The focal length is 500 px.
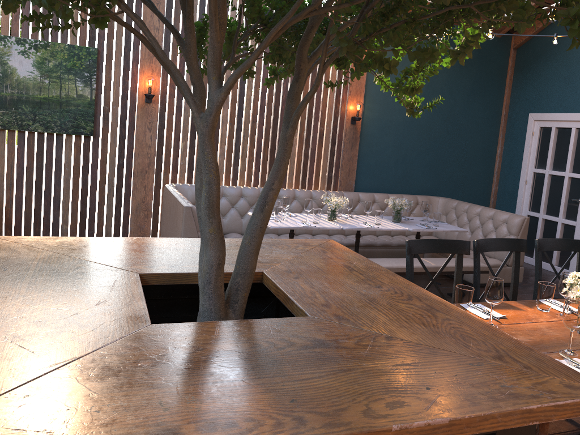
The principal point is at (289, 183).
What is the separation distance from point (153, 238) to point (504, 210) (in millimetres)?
6667

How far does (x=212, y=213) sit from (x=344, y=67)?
1.38 meters

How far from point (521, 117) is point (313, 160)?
3375 millimetres

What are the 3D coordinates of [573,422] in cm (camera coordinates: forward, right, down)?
(307, 174, 146)

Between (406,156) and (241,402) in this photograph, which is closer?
(241,402)

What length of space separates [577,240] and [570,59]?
4241mm

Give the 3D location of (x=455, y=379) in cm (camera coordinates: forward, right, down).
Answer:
(132, 43, 52)

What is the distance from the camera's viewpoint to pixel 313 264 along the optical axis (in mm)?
2360

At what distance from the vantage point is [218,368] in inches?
49.7

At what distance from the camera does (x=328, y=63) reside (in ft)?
5.47

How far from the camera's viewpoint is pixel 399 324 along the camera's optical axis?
66.1 inches

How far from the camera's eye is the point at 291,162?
22.0 feet

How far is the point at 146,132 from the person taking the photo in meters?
5.99

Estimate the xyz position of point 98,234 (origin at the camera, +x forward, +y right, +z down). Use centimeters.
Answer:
(595, -228, 60)

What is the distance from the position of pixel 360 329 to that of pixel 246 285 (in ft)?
1.48

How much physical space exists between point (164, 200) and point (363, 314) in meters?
4.33

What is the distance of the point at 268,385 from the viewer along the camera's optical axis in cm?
120

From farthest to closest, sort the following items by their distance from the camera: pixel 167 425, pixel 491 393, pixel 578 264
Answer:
pixel 578 264
pixel 491 393
pixel 167 425

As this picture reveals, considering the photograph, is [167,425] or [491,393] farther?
[491,393]

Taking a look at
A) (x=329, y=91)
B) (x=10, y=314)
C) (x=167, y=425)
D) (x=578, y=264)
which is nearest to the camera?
(x=167, y=425)

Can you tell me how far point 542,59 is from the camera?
7.32 m

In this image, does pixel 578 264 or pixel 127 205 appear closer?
pixel 578 264

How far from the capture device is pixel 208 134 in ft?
5.33
